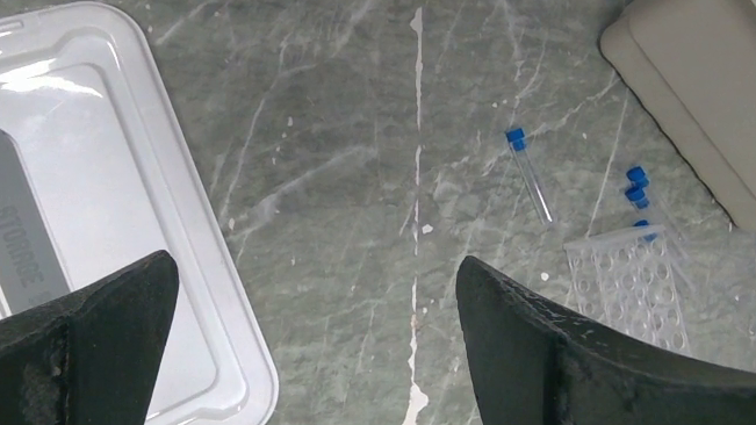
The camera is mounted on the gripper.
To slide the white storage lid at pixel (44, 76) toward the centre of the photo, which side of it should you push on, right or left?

left

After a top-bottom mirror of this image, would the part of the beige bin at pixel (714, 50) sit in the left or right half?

right

